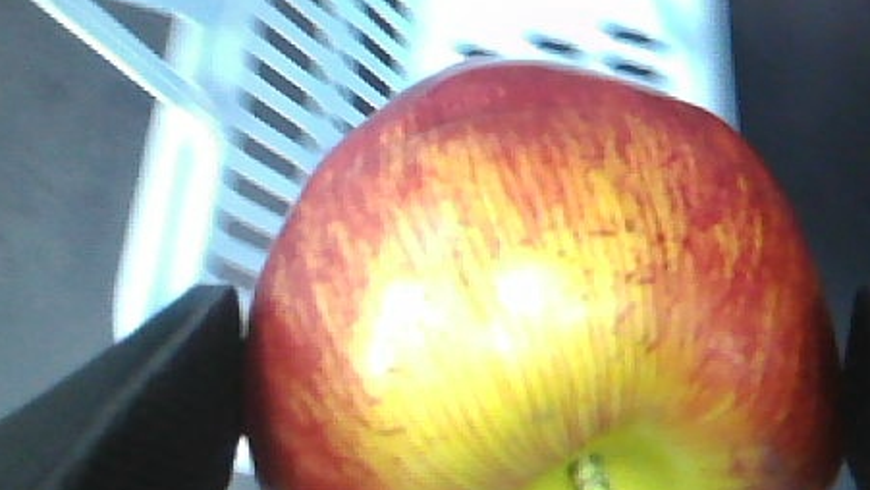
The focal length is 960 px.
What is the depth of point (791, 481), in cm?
11.0
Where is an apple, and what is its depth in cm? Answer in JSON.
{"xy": [544, 359], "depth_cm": 9.7}
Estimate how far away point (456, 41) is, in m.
0.515
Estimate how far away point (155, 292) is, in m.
0.326
